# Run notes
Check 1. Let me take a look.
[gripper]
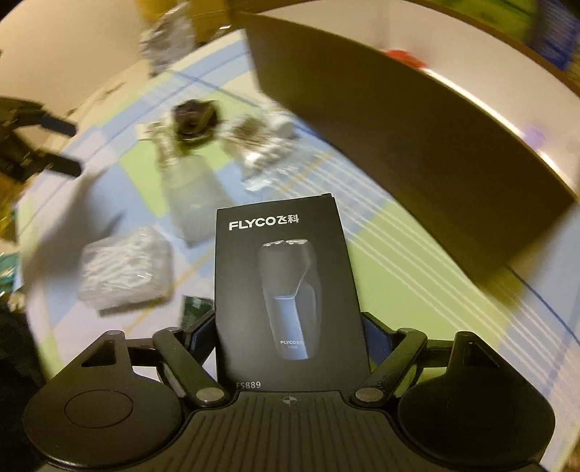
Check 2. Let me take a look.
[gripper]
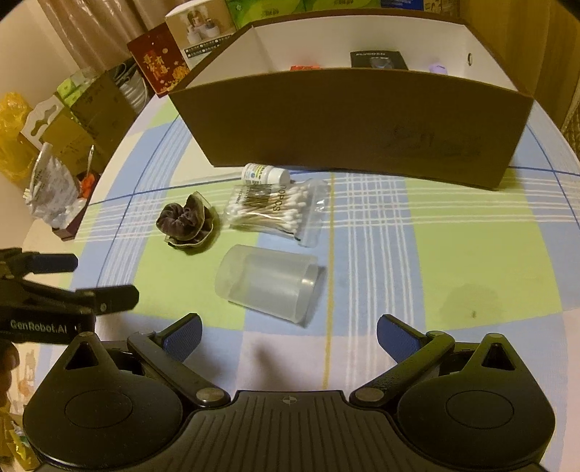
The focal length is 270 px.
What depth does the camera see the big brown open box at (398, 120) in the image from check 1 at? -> About 14.6 centimetres.
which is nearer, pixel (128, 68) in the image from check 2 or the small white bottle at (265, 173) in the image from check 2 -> The small white bottle at (265, 173) in the image from check 2.
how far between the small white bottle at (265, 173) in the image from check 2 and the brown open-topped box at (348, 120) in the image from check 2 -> About 9.9 centimetres.
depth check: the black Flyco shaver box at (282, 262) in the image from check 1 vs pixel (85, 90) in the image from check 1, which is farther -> Pixel (85, 90) in the image from check 1.
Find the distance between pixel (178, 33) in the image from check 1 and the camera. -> About 77.5 centimetres.
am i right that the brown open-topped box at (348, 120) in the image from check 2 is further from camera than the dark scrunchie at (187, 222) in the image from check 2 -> No.
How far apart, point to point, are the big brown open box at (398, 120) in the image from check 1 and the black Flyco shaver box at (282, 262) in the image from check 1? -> About 11.5 centimetres.
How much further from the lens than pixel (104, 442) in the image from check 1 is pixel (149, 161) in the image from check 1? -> About 23.6 centimetres.
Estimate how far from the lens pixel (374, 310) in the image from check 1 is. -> About 17.6 centimetres.
